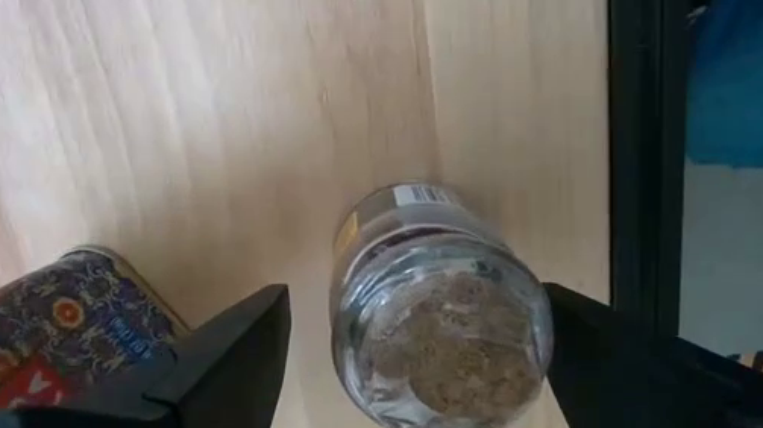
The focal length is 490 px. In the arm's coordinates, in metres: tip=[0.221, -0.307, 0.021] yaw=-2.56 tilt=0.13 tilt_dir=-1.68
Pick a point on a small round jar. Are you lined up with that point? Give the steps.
Small round jar: at (440, 333)
Where the gripper would land: (405, 311)
Gap right in the picture ≈ 0.001 m
Gap up in the picture ≈ 0.008 m, after correcting for the viewing angle (in raw pixels, the point is below the landing spot)
Picture right, in the arm's axes = (cos(yaw), sin(yaw)) = (cos(-2.56), sin(-2.56)) = (-0.836, -0.549)
Picture up, in the arm's axes = (-sin(yaw), cos(yaw)) = (0.549, -0.836)
Move = gap right · picture right + gap up · picture up = 0.001 · (-0.836, -0.549) + 0.008 · (0.549, -0.836) = (0.004, -0.007) m
Goal = tip + move = (0.221, -0.307) + (0.004, -0.007) = (0.225, -0.314) m
Distance to move = √(0.004² + (-0.007)²) = 0.008 m
Lined up (within 0.02 m)? 0.008 < 0.02, so yes
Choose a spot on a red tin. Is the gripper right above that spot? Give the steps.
Red tin: at (23, 345)
Where the gripper would land: (405, 311)
Gap right in the picture ≈ -0.078 m
Gap up in the picture ≈ 0.000 m
Picture right, in the arm's axes = (cos(yaw), sin(yaw)) = (cos(-2.56), sin(-2.56)) = (-0.836, -0.549)
Picture up, in the arm's axes = (-sin(yaw), cos(yaw)) = (0.549, -0.836)
Move = gap right · picture right + gap up · picture up = -0.078 · (-0.836, -0.549) + 0.000 · (0.549, -0.836) = (0.065, 0.043) m
Goal = tip + move = (0.221, -0.307) + (0.065, 0.043) = (0.286, -0.264) m
Distance to move = √(0.065² + 0.043²) = 0.078 m
Lined up (within 0.02 m)? 0.078 ≥ 0.02, so no
